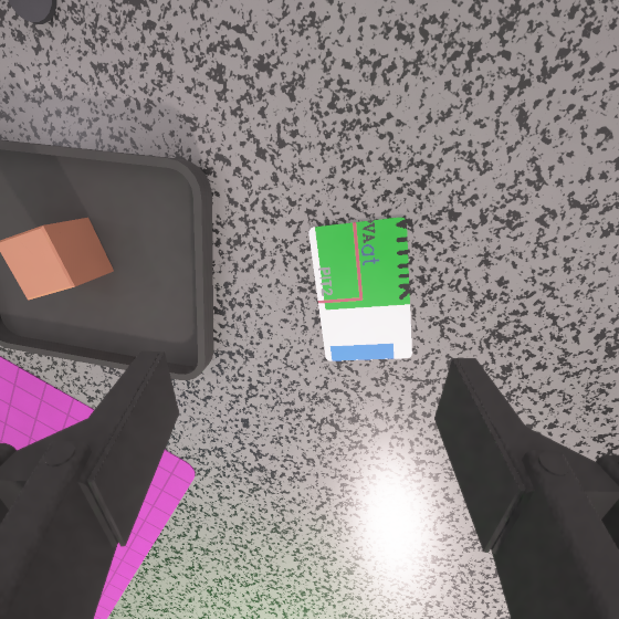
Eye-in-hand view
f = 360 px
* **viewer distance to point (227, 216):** 20.9cm.
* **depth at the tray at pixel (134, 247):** 22.3cm.
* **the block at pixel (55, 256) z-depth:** 19.4cm.
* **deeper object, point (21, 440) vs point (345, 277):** Point (21, 440).
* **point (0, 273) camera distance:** 24.8cm.
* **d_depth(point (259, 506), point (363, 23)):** 12.9cm.
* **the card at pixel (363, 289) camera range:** 21.1cm.
